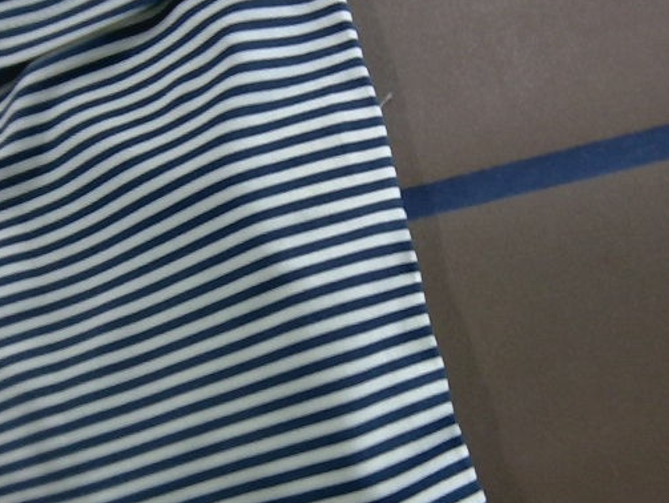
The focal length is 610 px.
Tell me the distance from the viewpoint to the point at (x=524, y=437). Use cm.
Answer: 17.2 cm, roughly.
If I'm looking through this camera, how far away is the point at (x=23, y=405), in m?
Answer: Looks like 0.194 m.
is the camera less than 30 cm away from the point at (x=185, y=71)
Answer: yes
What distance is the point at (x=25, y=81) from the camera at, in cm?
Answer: About 20.2 cm.
